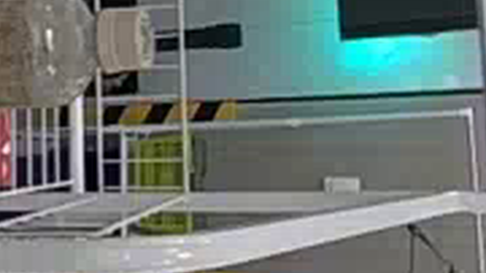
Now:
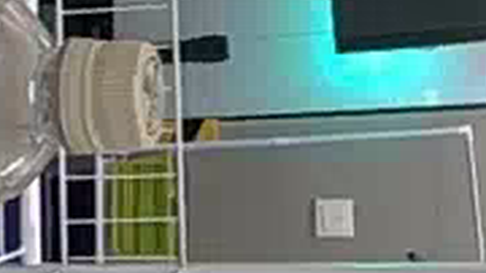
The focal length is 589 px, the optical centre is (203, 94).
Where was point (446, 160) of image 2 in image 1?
[450, 141]
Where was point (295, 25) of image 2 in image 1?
[303, 14]
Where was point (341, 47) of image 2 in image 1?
[344, 34]
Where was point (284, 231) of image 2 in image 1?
hidden
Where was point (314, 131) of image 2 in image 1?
[325, 113]
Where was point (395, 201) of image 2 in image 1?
[401, 179]
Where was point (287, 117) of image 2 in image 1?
[300, 100]
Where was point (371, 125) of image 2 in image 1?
[379, 108]
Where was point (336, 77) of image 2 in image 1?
[346, 62]
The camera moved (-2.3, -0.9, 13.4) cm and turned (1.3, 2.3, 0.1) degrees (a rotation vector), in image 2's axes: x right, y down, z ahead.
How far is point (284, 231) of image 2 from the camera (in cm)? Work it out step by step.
Same point in image 1: hidden, so can't triangulate
Depth by eye: about 189.3 cm
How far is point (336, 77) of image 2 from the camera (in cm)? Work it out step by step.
Same point in image 1: (346, 62)
Lens distortion: small
Without the rotation = (346, 62) rotated by (-1.3, -2.3, -0.1) degrees = (321, 75)
Disparity in x = 321 - 336 = -15 px
Pixels from centre = 321 - 203 = 118 px
Depth = (focal length * move right - pixels from centre * move ahead) / disparity = (589 * (-2.3) - 118 * 13.4) / (-15) = (-1354.7 - 1581.2) / (-15) = -2935.9 / (-15) = 195.7 cm
